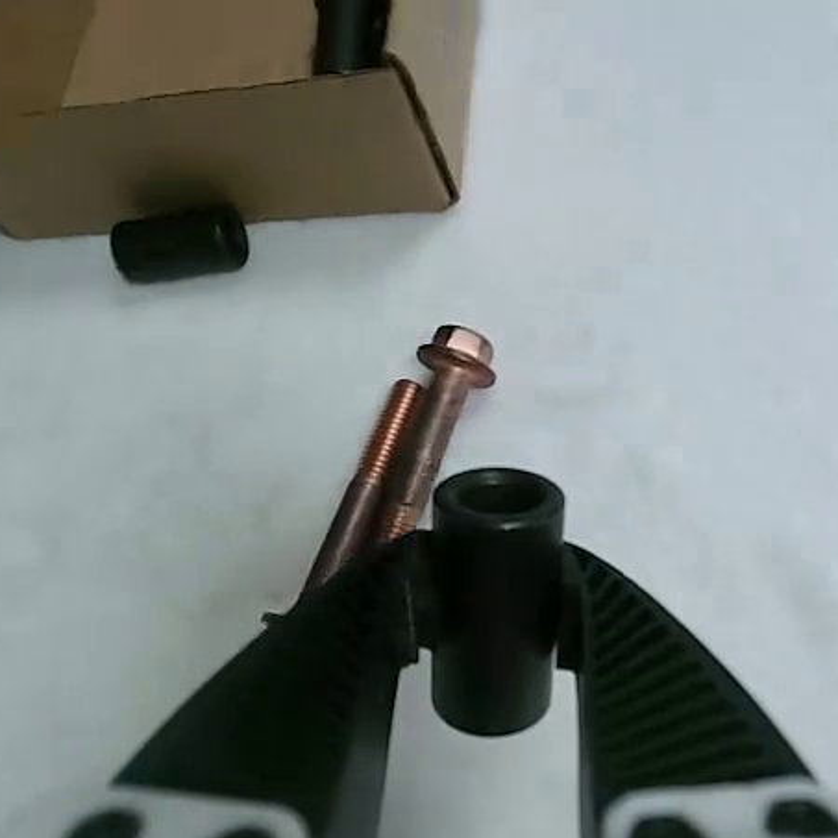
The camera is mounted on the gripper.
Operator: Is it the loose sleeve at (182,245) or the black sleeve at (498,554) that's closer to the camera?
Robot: black sleeve
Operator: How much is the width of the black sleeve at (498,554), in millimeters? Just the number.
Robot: 19
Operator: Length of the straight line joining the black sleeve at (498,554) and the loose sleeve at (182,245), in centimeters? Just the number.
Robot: 16.5
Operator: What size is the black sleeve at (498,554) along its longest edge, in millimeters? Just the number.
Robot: 43
